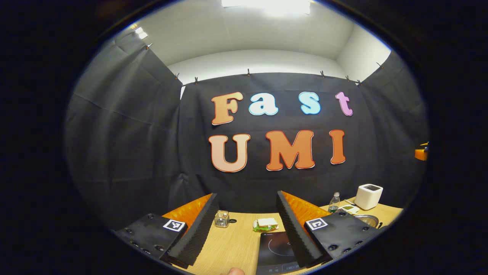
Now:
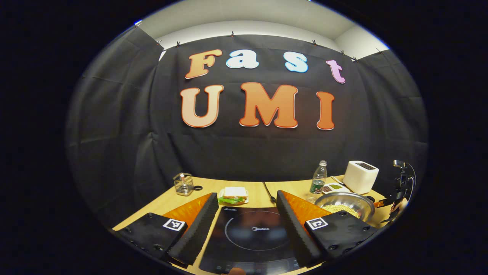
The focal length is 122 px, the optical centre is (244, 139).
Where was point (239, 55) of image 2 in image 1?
[260, 100]
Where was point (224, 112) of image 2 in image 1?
[252, 159]
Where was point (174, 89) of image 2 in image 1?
[200, 132]
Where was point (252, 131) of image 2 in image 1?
[277, 173]
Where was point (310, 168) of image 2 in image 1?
[327, 199]
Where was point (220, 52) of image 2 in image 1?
[241, 96]
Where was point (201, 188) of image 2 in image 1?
[235, 220]
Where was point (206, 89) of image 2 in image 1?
[233, 137]
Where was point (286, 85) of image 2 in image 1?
[304, 130]
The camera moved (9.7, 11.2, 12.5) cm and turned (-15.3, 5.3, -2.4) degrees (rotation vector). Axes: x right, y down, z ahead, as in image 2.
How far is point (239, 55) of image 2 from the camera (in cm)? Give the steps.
In image 1: (260, 100)
Lens distortion: too large to triangulate
Estimated depth ≈ 67.3 cm
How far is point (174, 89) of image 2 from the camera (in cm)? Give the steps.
In image 1: (200, 132)
Lens distortion: too large to triangulate
Estimated depth ≈ 71.5 cm
